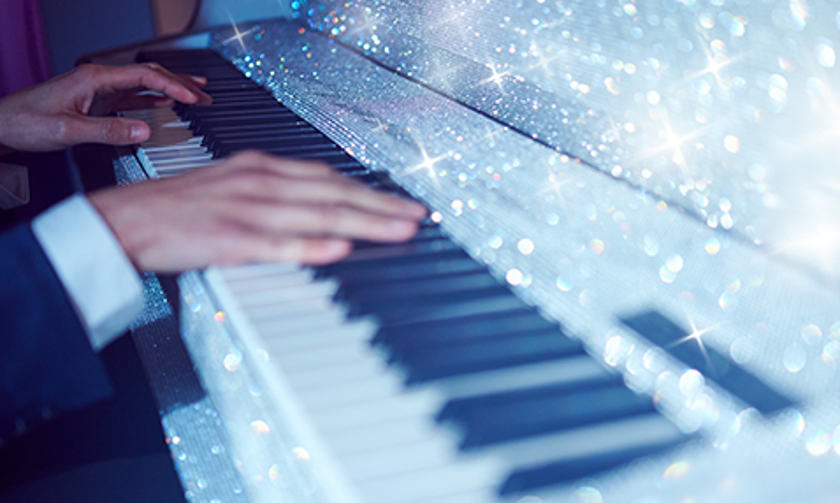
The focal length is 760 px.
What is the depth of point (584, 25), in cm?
50.2
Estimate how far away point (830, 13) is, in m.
0.363
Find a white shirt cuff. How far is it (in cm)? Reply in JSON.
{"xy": [90, 268], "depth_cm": 43.7}
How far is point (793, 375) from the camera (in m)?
0.337
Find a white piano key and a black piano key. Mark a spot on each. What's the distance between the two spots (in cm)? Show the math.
White piano key: pixel (589, 440), depth ≈ 32.4 cm
Black piano key: pixel (543, 410), depth ≈ 33.6 cm
Difference in the image plane ≈ 2.0 cm
Depth difference = 33.6 − 32.4 = 1.2 cm
Straight-line distance = √(difference in the image plane² + depth difference²) = √(2.0² + 1.2²) = 2.3 cm
